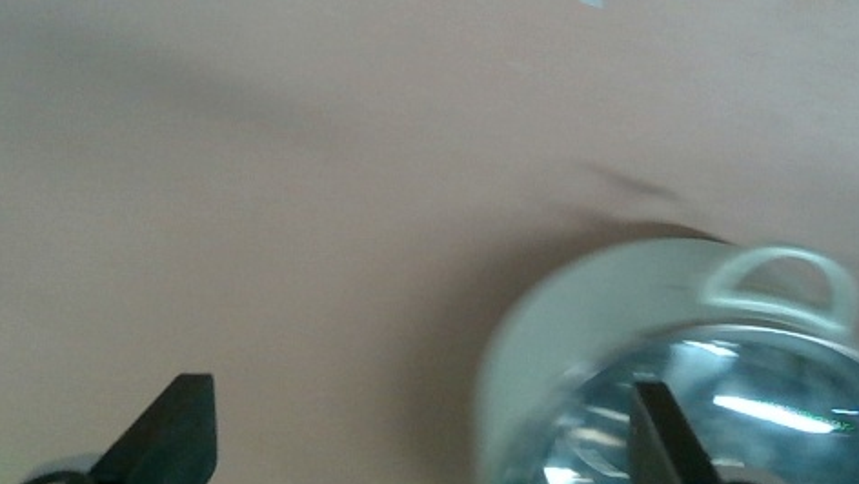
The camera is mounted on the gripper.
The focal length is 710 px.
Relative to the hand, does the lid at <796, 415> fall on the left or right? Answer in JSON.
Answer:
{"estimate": "right"}
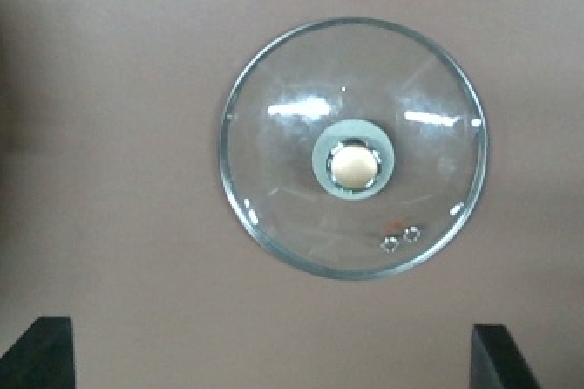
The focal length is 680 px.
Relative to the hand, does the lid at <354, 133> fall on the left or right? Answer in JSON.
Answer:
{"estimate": "right"}
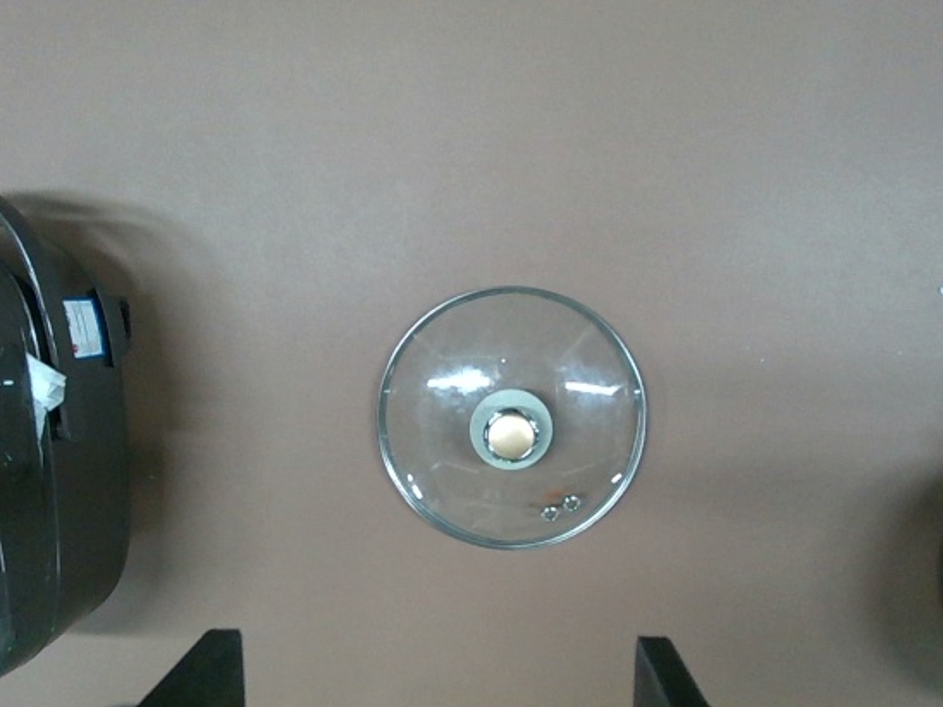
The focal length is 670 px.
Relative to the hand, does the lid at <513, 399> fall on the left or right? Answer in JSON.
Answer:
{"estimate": "right"}
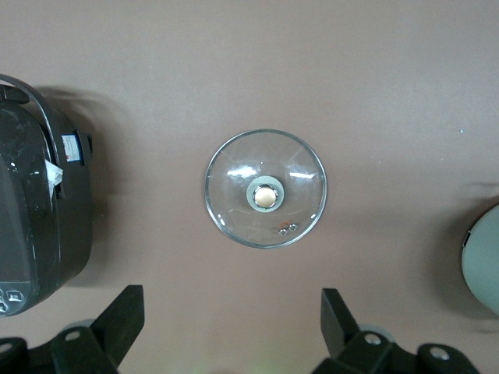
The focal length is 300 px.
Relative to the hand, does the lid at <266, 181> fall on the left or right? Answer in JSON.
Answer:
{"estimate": "right"}
